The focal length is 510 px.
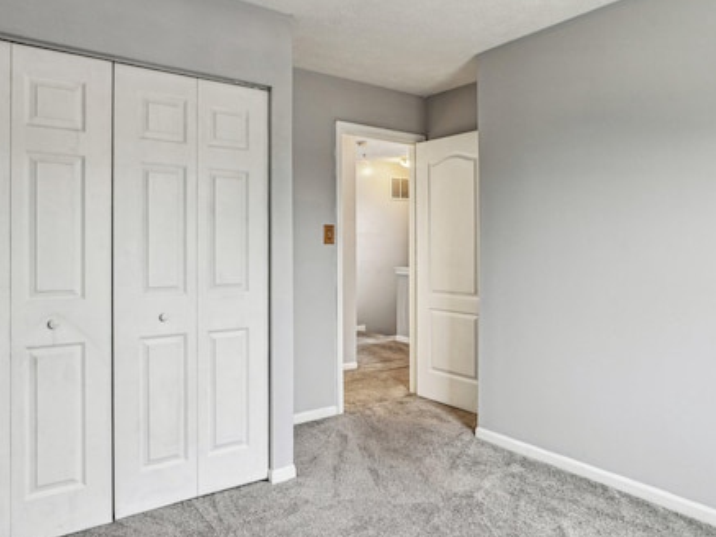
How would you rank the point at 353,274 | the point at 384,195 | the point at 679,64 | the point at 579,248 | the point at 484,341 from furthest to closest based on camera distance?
the point at 384,195 → the point at 353,274 → the point at 484,341 → the point at 579,248 → the point at 679,64

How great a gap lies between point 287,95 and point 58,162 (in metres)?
1.17

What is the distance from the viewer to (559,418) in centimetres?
295

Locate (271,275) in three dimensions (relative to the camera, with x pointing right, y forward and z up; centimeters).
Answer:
(-46, 274, -4)

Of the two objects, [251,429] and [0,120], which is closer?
[0,120]

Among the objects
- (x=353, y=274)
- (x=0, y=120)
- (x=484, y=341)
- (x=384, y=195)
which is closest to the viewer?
(x=0, y=120)

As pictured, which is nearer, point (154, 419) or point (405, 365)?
point (154, 419)

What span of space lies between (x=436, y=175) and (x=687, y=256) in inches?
79.9

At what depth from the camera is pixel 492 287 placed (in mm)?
3323

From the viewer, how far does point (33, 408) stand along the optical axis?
6.97 ft

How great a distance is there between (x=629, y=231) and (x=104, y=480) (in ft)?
9.08

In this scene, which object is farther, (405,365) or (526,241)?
(405,365)

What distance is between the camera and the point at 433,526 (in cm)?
230

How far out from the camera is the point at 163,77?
240 cm

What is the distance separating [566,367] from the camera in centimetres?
291

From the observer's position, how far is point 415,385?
4.36 m

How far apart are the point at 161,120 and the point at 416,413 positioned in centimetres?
269

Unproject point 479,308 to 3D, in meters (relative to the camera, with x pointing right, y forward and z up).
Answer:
(0.82, 3.47, -0.27)

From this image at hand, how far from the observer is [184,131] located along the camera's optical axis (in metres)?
2.46

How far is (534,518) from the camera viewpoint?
7.84 feet

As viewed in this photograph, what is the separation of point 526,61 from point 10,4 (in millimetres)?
2637

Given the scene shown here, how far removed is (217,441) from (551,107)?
2.59 metres

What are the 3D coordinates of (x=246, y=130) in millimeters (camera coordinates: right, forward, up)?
(-576, 2631, 719)
